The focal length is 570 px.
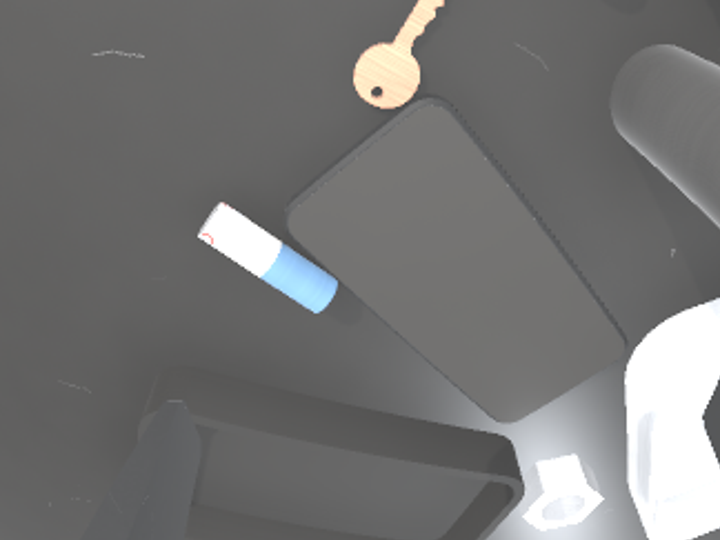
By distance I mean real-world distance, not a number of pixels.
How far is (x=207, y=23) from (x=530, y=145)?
11.1 centimetres

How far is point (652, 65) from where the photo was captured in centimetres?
15.0

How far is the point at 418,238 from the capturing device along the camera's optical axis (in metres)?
0.190

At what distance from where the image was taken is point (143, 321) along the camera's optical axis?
8.64 inches

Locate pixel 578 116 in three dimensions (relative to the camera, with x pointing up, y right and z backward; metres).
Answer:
(0.051, 0.072, -0.174)

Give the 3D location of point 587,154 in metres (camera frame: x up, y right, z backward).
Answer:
(0.040, 0.078, -0.182)

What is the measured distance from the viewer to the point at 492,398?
0.767 feet

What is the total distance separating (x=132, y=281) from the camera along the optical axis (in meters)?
0.209

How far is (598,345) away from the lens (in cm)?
21.9

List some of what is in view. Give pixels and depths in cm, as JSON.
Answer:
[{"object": "battery", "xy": [267, 258], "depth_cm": 18.8}, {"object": "phone", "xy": [456, 261], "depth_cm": 19.5}, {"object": "key", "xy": [396, 56], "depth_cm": 16.1}, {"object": "nut", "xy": [558, 483], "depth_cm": 25.9}]

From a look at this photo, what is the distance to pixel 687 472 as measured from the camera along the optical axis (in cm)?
28.5

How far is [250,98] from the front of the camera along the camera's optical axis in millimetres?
171
